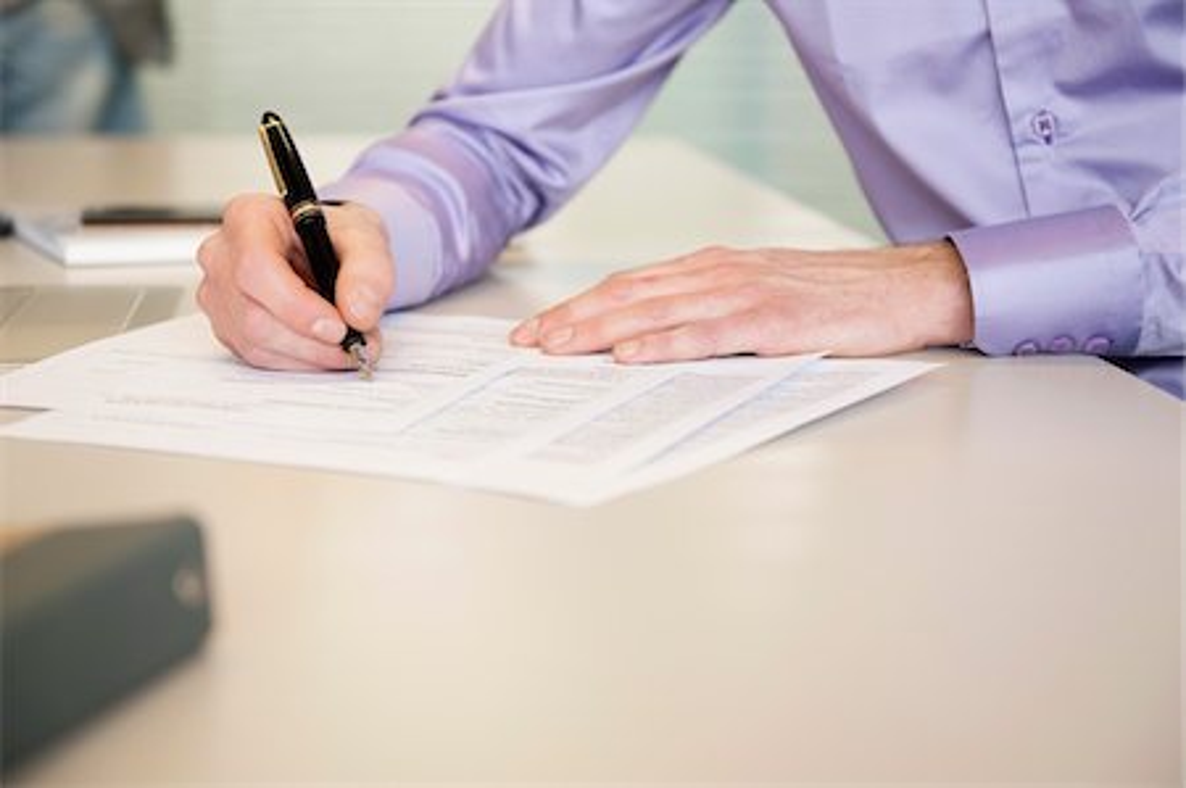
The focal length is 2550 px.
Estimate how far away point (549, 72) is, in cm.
144.7
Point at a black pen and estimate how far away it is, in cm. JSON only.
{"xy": [309, 225], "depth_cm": 110.6}
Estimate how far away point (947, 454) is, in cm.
97.0
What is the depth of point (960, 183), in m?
1.318
